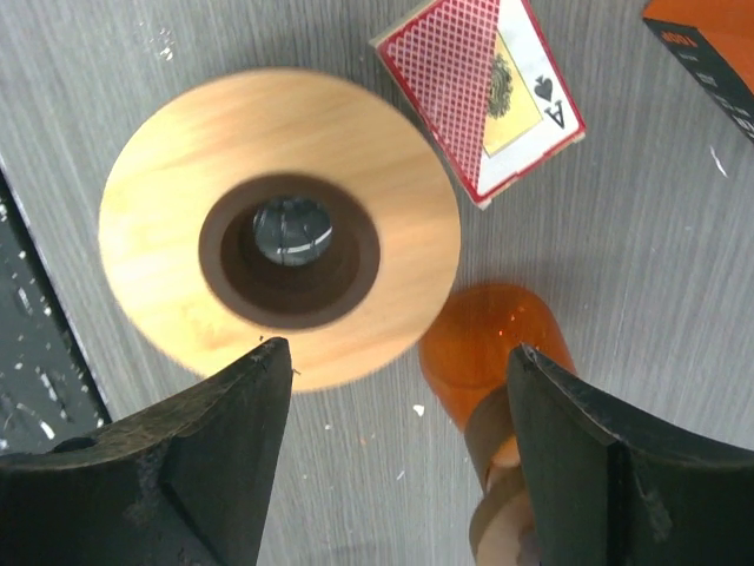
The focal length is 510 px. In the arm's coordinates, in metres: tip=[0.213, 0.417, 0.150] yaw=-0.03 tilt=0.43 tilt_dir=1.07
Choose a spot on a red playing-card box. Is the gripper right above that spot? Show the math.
Red playing-card box: pixel (464, 52)
Where the gripper would land: (375, 285)
Offset right in the picture: about 0.052 m
Offset up in the picture: about 0.073 m
Picture right, in the arm's axes = (cos(yaw), sin(yaw)) = (cos(-0.03), sin(-0.03)) = (1.000, -0.030)
Picture up, in the arm's axes = (-sin(yaw), cos(yaw)) = (0.030, 1.000)
Move = offset right * picture right + offset up * picture up = 0.052 * (1.000, -0.030) + 0.073 * (0.030, 1.000) = (0.054, 0.071) m
New position = tip + move = (0.213, 0.417) + (0.054, 0.071) = (0.267, 0.488) m
Distance to move = sqrt(0.054^2 + 0.071^2) = 0.089 m
Lined up (within 0.02 m)? 0.089 >= 0.02, so no
